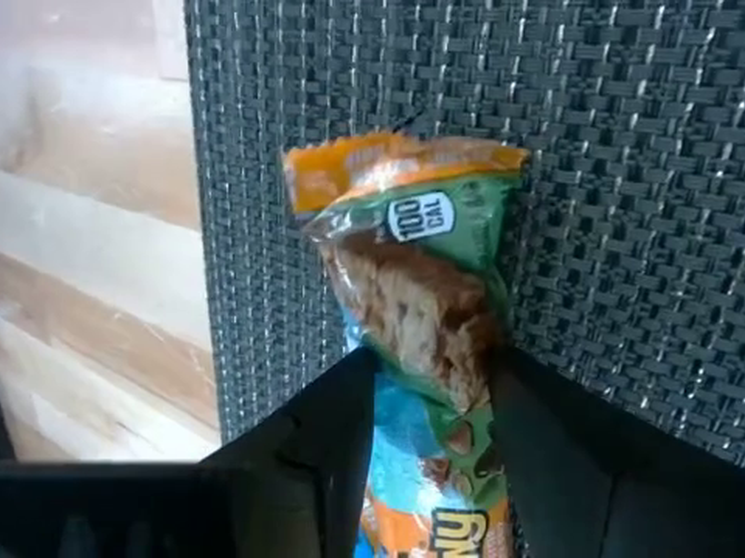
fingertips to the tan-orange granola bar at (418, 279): 2.9 centimetres
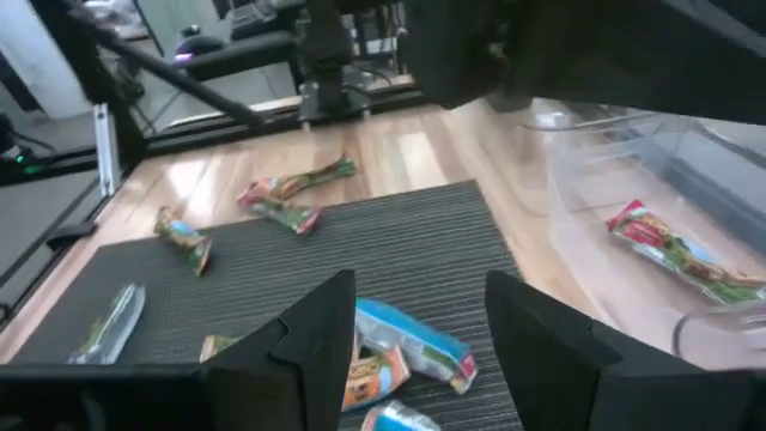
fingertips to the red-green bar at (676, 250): 31.2 centimetres
